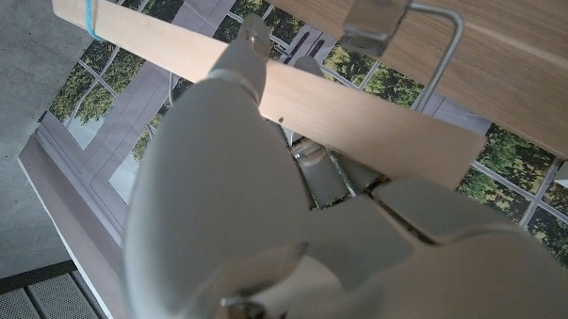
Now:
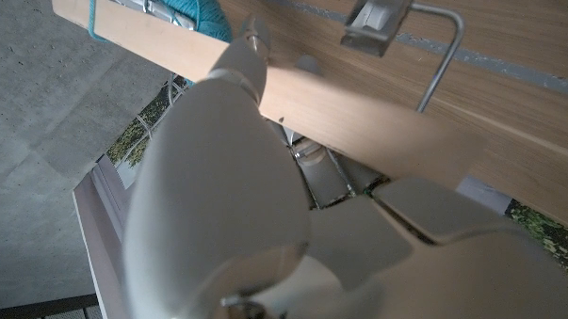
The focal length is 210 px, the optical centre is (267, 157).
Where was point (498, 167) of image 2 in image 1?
[487, 90]
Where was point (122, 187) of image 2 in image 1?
[79, 148]
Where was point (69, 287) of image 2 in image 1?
[47, 256]
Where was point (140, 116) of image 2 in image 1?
[83, 60]
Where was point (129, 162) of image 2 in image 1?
[80, 118]
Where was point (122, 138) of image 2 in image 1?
[66, 90]
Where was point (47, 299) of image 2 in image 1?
[25, 270]
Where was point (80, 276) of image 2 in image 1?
[56, 244]
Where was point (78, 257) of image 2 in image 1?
[49, 226]
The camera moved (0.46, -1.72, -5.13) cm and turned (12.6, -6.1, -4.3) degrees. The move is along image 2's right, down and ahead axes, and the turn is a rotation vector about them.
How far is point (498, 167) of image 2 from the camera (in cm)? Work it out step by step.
Same point in image 1: (487, 90)
Lens distortion: small
Corrected for the turn = (487, 90) rotated by (-12.6, 6.1, 4.3) degrees = (533, 152)
Parallax in x = 533 - 498 = 35 px
Pixels from centre = 533 - 267 = 266 px
Depth = (focal length * move right - pixels from centre * move ahead) / parallax = (210 * 0.46 - 266 * (-5.13)) / 35 = (96.6 - (-1364.58)) / 35 = 1461.18 / 35 = 41.7 cm
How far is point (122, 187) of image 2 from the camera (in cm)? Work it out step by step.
Same point in image 1: (79, 148)
Lens distortion: small
Corrected for the turn = (79, 148) rotated by (-12.6, 6.1, 4.3) degrees = (114, 181)
Parallax in x = 114 - 122 = -8 px, too small to triangulate
Depth: about 79.8 cm
